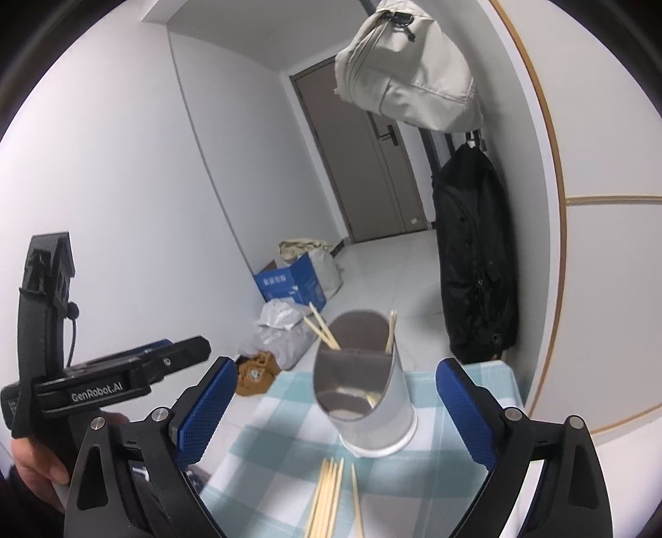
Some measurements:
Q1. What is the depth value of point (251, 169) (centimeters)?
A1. Approximately 156.8 cm.

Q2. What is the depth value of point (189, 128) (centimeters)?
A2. Approximately 108.3 cm.

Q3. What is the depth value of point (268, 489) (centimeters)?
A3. Approximately 27.5 cm.

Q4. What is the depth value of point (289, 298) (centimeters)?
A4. Approximately 147.8 cm.

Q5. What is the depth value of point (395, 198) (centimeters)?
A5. Approximately 234.8 cm.

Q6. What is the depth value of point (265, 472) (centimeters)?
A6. Approximately 30.5 cm.

